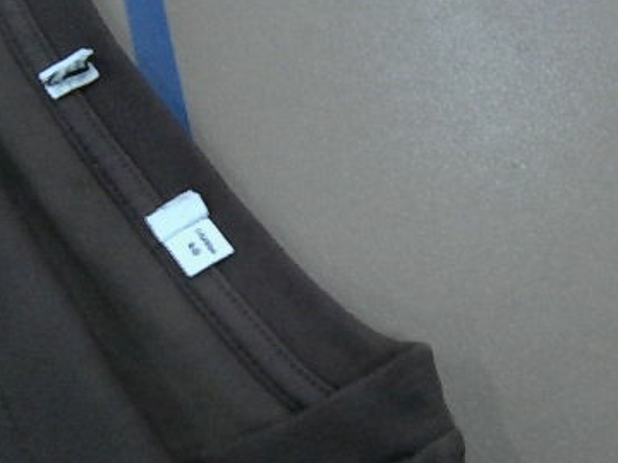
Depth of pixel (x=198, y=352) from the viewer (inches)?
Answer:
7.0 inches.
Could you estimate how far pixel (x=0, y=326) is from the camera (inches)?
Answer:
7.0 inches.
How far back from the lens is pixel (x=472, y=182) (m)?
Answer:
0.189 metres.
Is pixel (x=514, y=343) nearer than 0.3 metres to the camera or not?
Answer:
Yes.
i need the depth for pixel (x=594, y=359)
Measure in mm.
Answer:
173 millimetres.
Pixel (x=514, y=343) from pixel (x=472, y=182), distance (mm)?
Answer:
40 millimetres.
